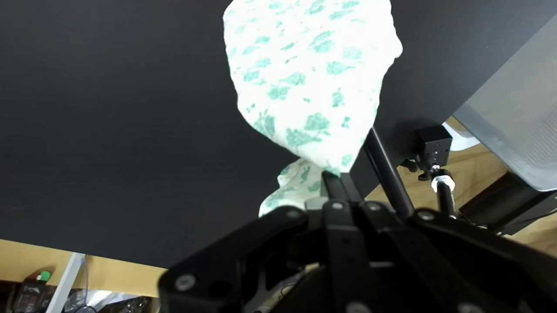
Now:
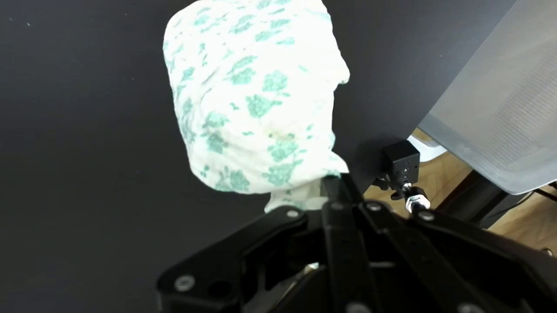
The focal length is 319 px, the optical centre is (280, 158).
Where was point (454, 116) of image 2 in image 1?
[493, 109]
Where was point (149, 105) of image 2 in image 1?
[218, 65]
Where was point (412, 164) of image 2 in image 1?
[443, 147]
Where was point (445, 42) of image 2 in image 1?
[493, 35]
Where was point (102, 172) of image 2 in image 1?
[169, 119]
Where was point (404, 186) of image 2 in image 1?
[432, 167]
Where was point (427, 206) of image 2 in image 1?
[452, 186]
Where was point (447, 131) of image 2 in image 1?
[483, 124]
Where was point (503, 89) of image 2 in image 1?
[546, 88]
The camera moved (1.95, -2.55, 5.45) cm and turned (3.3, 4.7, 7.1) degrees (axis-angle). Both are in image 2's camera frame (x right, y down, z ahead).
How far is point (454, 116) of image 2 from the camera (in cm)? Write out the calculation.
Same point in image 1: (493, 109)
Lens distortion: small
With the camera's turn undone = (493, 109) rotated by (-3.3, -4.7, -7.1) degrees = (449, 107)
Disparity in y = 107 - 116 = -9 px, too small to triangulate
Estimated depth ≈ 60.2 cm
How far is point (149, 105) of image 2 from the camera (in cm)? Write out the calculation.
Same point in image 1: (218, 65)
Lens distortion: small
With the camera's turn undone = (218, 65) rotated by (-3.3, -4.7, -7.1) degrees = (181, 93)
Disparity in x = 181 - 149 = 32 px
Pixels from centre = 181 - 280 = -99 px
Depth = (focal length × move right - pixels from centre × move ahead) / disparity = (319 × 1.95 - (-99) × 5.45) / 32 = (622.05 - (-539.55)) / 32 = 1161.6 / 32 = 36.3 cm
